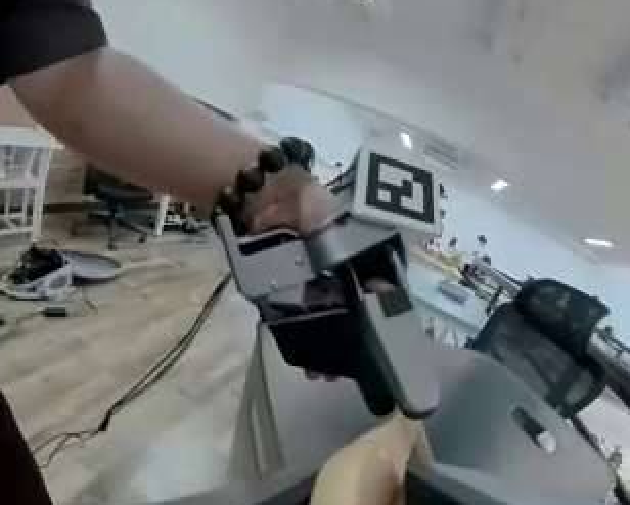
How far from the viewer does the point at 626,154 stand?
8.355 ft

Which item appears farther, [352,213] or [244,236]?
[244,236]

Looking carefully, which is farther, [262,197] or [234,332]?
[234,332]

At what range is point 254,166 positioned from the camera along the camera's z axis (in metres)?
0.231

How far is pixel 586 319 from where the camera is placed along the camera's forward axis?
603 mm

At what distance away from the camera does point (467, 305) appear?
1.790 meters

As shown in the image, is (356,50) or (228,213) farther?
(356,50)

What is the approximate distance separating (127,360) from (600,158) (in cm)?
479.6

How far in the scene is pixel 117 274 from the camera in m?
2.026

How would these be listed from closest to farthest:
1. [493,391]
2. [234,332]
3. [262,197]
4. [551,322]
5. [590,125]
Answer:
[262,197] → [493,391] → [551,322] → [234,332] → [590,125]

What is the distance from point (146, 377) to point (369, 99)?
12.129 ft

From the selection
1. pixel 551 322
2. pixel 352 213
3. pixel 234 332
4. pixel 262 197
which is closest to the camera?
pixel 352 213

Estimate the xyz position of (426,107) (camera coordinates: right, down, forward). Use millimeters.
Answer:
(1268, -1792, 3457)

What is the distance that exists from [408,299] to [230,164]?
0.530ft

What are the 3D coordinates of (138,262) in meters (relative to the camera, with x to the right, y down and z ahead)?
(-1.363, 0.044, 2.300)

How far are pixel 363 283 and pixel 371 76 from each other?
4074 mm

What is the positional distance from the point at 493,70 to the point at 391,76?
1.202m

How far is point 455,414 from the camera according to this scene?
339 mm

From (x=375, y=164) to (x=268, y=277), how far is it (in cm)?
10.5

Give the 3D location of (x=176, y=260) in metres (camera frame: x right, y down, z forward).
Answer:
(-1.174, 0.046, 2.600)

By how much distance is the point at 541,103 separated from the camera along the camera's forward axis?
289.1 centimetres

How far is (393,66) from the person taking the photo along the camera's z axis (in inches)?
135.97

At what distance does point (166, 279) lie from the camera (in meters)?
2.238
